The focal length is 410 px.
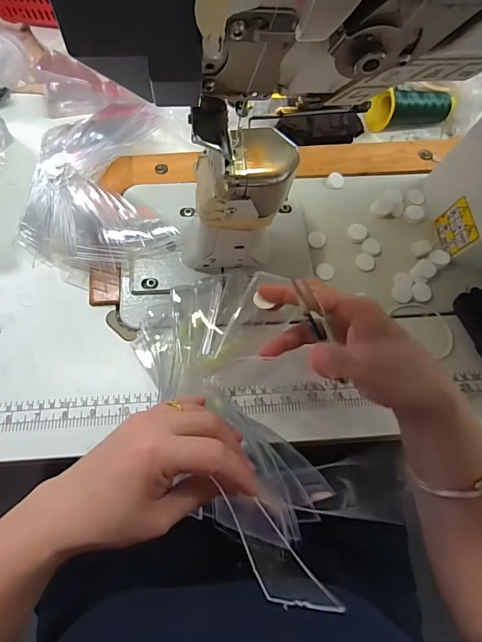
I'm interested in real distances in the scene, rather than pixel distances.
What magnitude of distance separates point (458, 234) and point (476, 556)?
0.290m

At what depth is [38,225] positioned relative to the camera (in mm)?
431

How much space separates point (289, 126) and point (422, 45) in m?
0.373

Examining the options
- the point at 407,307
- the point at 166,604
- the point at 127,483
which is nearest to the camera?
the point at 127,483

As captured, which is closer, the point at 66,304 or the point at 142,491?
the point at 142,491

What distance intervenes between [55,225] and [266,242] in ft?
0.778

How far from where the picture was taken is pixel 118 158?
46.7 centimetres

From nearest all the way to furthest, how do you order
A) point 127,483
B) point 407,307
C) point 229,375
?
point 127,483 → point 229,375 → point 407,307

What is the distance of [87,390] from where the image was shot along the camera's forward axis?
0.401 m

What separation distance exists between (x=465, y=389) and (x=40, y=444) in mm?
406

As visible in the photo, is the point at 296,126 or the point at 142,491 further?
the point at 296,126

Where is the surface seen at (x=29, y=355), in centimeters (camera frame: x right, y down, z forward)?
(-21.3, 3.1, 40.4)

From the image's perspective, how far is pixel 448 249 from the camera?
18.82 inches

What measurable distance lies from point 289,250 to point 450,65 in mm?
272

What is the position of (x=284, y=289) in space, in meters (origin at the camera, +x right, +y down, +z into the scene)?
(0.034, -0.030, 0.337)

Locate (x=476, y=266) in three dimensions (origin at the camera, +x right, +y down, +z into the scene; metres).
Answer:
(0.253, -0.066, 0.469)

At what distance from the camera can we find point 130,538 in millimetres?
263

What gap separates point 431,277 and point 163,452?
1.167 feet

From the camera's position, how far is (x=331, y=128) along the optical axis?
1.680 feet

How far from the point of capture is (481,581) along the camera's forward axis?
339 mm

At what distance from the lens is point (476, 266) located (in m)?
0.469

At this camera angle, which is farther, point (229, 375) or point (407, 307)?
point (407, 307)

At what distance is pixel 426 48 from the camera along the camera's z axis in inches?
6.47
